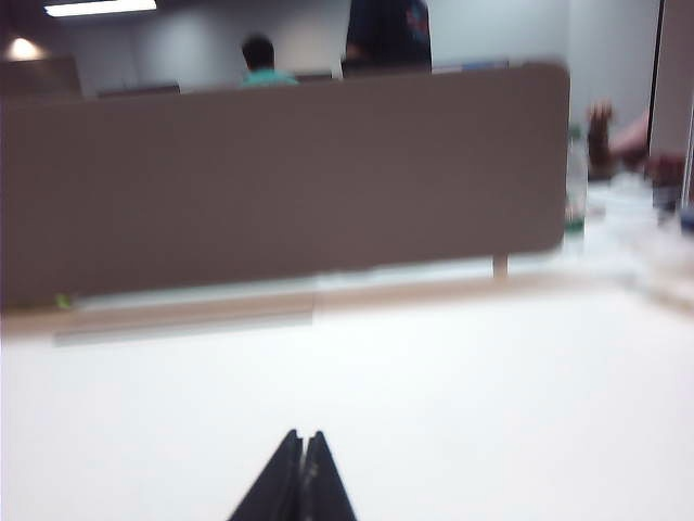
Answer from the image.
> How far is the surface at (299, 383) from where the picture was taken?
55.8 cm.
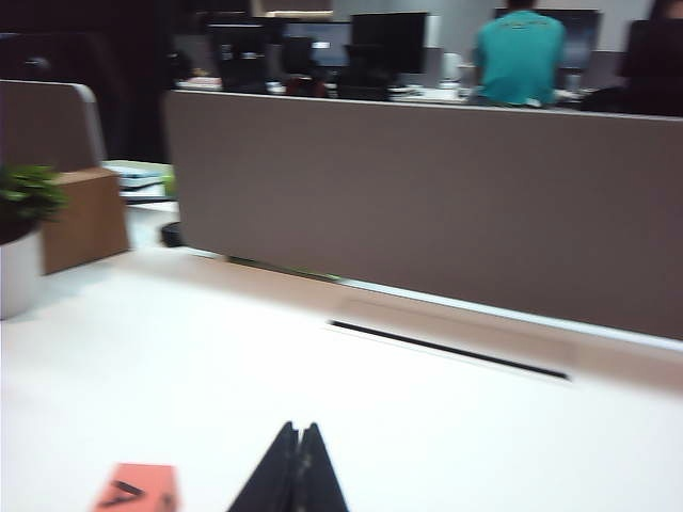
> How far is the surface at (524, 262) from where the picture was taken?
75.4 cm.
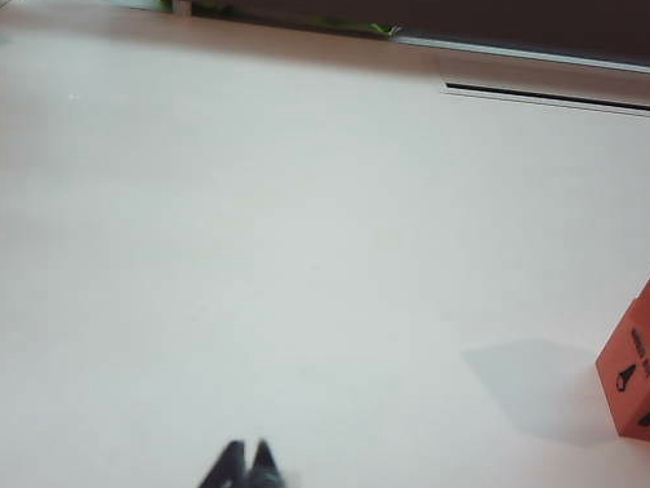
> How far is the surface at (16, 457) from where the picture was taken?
25.0 cm.
